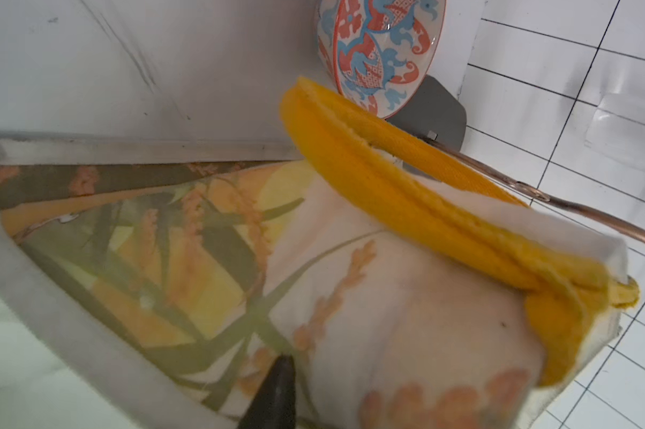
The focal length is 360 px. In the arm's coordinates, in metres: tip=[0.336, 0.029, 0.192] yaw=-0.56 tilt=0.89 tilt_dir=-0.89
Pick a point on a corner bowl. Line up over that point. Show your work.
Corner bowl: at (380, 13)
Spot straight below the gripper: (266, 290)
Offset right in the image ≈ 0.202 m
Offset up in the image ≈ 0.002 m
Image right, in the arm's axes = (cos(yaw), sin(yaw)) = (cos(-0.56), sin(-0.56)) = (0.847, -0.531)
Image up, in the arm's axes = (-sin(yaw), cos(yaw)) = (0.531, 0.847)
Move = offset right · image right + offset up · image up = 0.202 · (0.847, -0.531) + 0.002 · (0.531, 0.847) = (0.172, -0.106) m
New position = tip + move = (0.336, 0.029) + (0.172, -0.106) = (0.508, -0.077) m
Length of the move = √(0.172² + (-0.106)²) = 0.202 m
Lined up before moving (within 0.02 m)? 0.202 ≥ 0.02, so no
